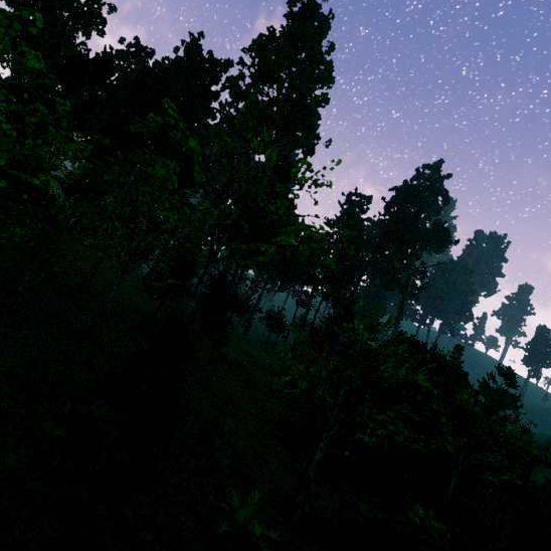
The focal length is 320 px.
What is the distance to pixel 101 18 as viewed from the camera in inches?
1533

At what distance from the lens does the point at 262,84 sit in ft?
157

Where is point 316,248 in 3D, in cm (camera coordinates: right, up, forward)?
(192, 130, 1540)

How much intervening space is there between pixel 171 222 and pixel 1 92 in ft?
30.5

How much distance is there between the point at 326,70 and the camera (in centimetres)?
5081

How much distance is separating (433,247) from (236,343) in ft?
170

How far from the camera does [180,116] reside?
46.7 m

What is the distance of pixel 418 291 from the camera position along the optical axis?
6714cm

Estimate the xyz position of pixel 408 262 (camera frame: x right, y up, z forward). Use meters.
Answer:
(29.25, 2.94, 72.57)

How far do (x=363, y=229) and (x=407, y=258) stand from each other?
36.6 ft

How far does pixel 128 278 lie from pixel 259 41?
36115mm

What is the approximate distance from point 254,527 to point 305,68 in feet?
177

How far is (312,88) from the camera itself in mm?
49207

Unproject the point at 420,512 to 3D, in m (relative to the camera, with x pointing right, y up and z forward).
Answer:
(4.88, -7.96, 11.55)

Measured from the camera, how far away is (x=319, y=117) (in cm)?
4902

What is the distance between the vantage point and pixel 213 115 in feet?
169

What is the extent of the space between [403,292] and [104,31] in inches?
2852

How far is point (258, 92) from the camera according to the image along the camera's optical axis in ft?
157
